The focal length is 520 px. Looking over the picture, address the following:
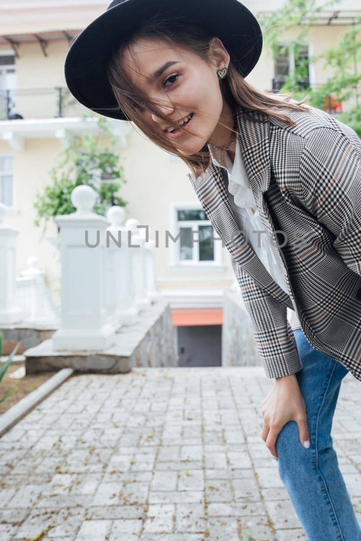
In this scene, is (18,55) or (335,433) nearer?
(335,433)

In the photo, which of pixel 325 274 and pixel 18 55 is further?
pixel 18 55

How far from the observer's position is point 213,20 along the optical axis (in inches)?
45.8

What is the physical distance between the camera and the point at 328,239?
115cm

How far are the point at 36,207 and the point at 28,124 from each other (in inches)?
85.8

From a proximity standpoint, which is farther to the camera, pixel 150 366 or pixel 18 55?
pixel 18 55

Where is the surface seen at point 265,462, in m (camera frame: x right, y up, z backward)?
(0.45, -1.00, -2.76)

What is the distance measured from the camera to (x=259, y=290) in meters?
1.47

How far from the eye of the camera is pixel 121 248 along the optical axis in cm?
703

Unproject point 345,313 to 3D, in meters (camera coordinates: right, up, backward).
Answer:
(0.39, -0.10, -1.22)

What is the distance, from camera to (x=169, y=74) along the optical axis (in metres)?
1.11

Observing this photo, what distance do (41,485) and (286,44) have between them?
6225 millimetres

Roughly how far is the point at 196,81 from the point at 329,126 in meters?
0.31

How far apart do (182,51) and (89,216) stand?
4052 mm

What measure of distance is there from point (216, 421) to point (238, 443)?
48cm

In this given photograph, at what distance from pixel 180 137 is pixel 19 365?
5971 mm

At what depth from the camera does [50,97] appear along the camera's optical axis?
45.1 ft

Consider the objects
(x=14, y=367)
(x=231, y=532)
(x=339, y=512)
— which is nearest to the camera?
(x=339, y=512)

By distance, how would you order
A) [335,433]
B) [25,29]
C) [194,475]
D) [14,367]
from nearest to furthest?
[194,475], [335,433], [14,367], [25,29]

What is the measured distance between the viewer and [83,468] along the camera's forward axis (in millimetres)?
2760

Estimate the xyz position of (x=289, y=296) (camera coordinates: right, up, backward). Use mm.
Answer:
(304, -72, -1437)

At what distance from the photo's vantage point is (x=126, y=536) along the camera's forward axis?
6.76ft

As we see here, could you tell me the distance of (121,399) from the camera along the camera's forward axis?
4.18 m
